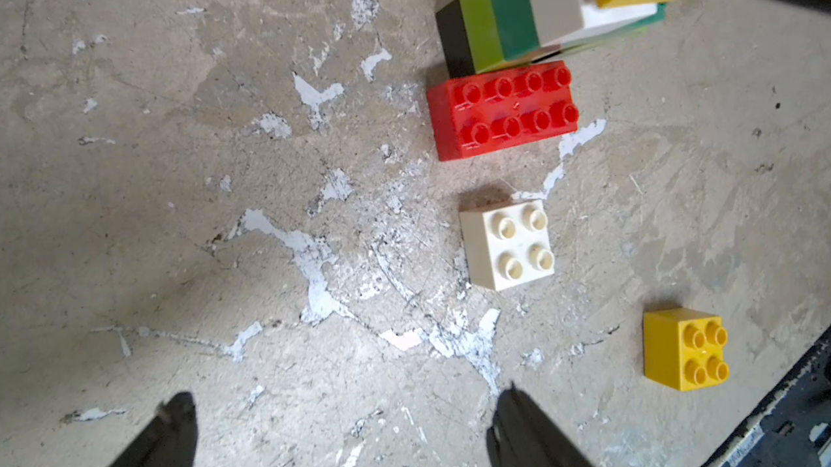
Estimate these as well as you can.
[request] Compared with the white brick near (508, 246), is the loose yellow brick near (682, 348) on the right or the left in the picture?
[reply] Right.
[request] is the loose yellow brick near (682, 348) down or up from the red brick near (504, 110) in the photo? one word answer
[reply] Down.
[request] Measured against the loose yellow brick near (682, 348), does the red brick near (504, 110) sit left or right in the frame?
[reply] Left.
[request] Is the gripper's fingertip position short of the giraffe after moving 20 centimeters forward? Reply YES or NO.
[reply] NO.
